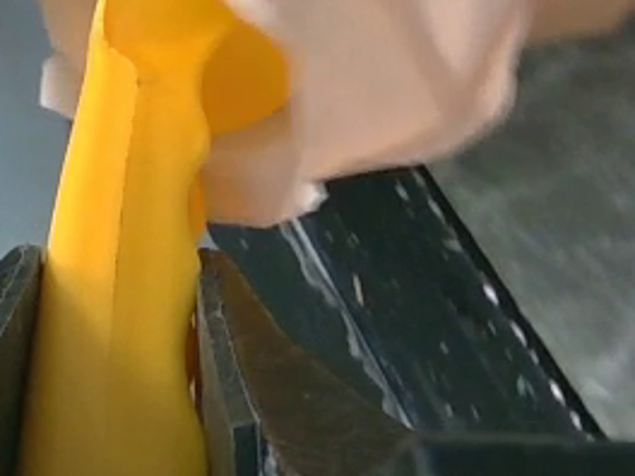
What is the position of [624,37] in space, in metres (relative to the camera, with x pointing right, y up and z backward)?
(0.093, 0.062, -0.305)

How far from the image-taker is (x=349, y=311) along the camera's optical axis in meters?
0.392

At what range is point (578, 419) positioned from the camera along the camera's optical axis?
324 mm

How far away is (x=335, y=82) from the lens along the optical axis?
18.4 centimetres

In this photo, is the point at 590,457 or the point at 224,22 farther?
the point at 224,22

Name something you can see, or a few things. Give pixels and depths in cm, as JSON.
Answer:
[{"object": "yellow-orange scoop", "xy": [133, 155], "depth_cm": 14.1}]

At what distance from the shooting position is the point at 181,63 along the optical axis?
0.159 metres

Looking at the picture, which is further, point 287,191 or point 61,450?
point 287,191

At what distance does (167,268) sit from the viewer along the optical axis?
0.423ft

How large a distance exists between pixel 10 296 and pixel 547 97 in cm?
24.6

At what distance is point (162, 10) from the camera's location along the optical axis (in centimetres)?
16.7

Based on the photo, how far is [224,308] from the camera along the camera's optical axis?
11.3 cm

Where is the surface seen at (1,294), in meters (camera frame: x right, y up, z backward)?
(-0.039, -0.007, -0.113)

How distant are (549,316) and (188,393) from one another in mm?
230

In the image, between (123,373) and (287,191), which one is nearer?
(123,373)

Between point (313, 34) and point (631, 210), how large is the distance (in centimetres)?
16.1

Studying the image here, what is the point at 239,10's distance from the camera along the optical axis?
0.555ft

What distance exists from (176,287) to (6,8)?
0.581m
